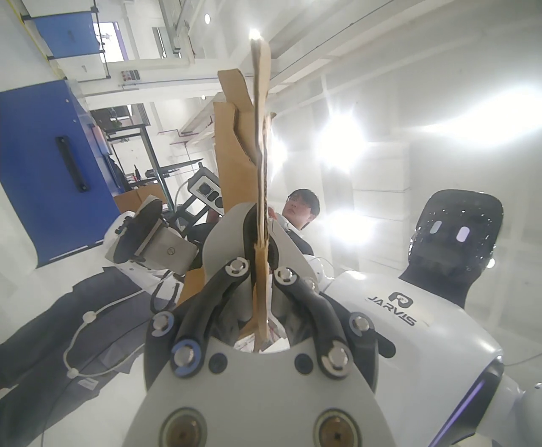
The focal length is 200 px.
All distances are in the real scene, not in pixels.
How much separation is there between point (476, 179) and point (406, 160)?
1137 mm

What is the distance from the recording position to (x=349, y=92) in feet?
14.628

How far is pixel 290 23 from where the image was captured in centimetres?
478.4

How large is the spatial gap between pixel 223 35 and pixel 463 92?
6034mm

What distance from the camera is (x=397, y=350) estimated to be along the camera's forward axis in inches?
10.60

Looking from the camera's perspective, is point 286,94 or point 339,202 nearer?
point 339,202

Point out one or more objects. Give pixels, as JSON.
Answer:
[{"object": "cardboard", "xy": [262, 139]}]

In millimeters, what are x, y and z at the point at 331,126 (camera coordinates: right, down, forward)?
(1699, -2410, 4984)

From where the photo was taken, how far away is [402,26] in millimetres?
3195

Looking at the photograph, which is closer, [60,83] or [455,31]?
[60,83]

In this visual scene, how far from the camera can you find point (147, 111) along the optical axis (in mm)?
7064

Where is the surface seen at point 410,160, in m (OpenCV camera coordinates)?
(2.625, -1.128, 3.527)

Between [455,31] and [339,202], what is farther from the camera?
[339,202]

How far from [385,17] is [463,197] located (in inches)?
184.88

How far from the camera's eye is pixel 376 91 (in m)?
3.882

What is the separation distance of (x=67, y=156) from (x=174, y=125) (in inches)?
340.00

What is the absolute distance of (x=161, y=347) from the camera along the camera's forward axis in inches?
2.48

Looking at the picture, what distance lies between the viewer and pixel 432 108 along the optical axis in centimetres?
306.2
